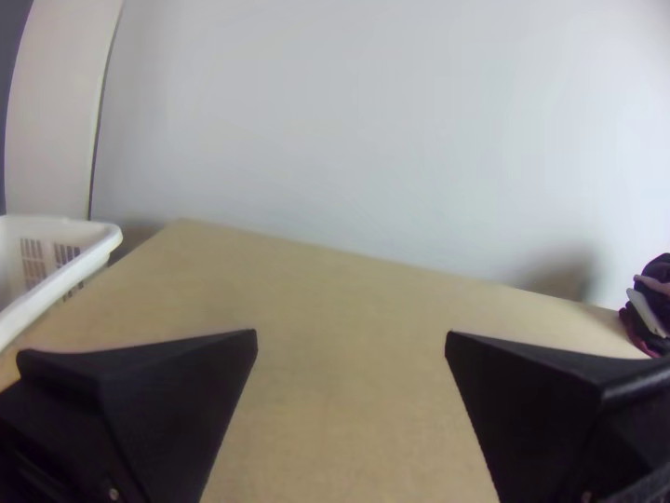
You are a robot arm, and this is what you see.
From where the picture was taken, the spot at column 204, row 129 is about 59.4 centimeters away.
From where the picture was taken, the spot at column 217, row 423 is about 7.2 centimeters away.
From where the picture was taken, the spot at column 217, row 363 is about 7.5 centimeters away.
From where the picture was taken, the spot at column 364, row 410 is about 23.5 centimeters away.
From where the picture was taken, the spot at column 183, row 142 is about 60.4 centimeters away.
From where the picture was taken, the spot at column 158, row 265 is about 36.2 centimeters away.
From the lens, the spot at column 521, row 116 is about 57.2 centimeters away.
